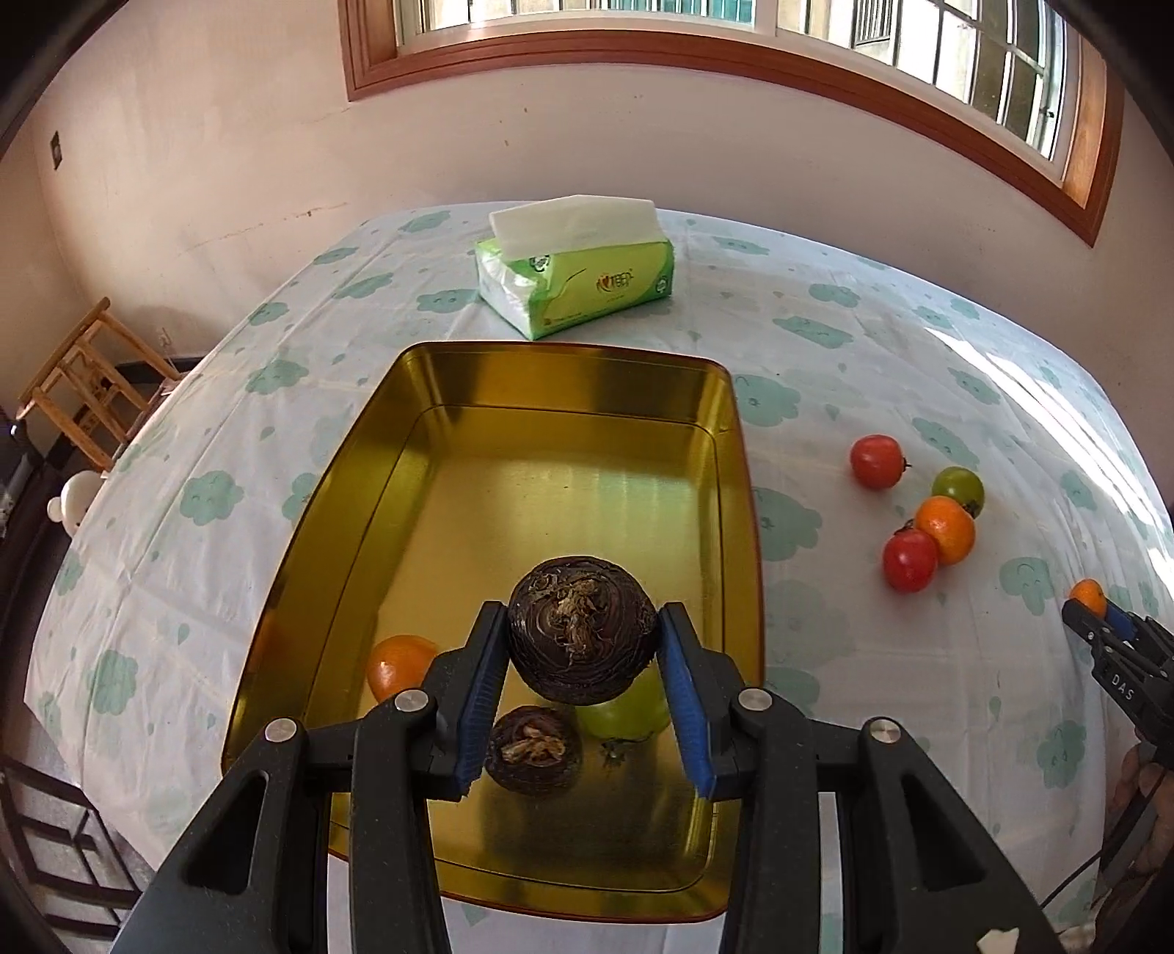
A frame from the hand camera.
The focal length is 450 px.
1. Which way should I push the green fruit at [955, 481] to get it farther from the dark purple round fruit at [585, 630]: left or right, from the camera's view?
Right
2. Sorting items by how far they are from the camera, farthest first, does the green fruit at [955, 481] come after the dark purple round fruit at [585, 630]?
No
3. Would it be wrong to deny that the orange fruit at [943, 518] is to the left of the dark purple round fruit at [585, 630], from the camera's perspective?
No
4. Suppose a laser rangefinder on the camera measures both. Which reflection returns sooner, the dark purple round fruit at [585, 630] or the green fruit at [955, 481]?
The dark purple round fruit
